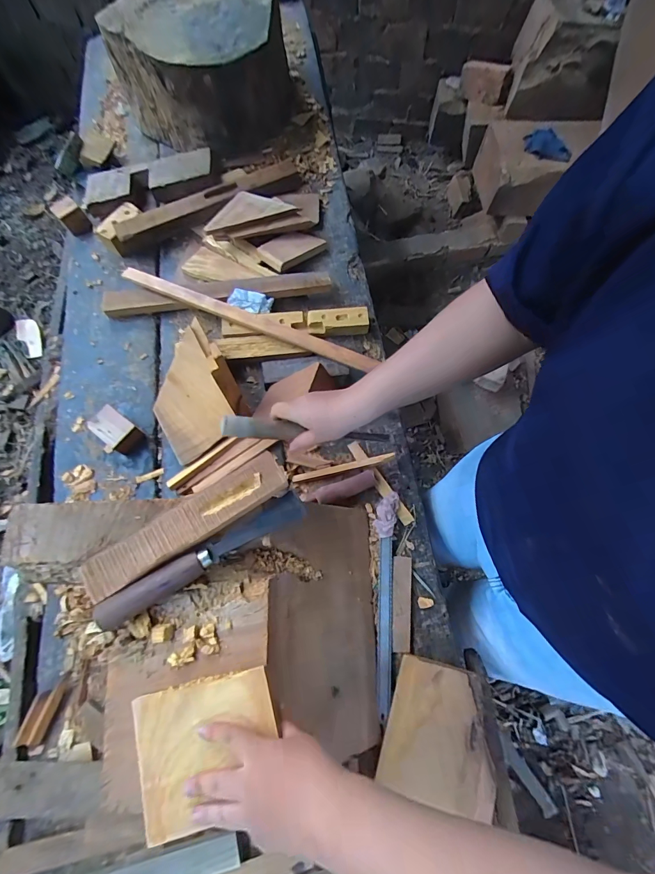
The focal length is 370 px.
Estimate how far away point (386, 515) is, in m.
0.601
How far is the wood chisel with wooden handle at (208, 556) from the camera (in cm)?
45.5
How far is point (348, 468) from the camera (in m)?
0.634
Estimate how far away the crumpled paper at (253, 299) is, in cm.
74.9
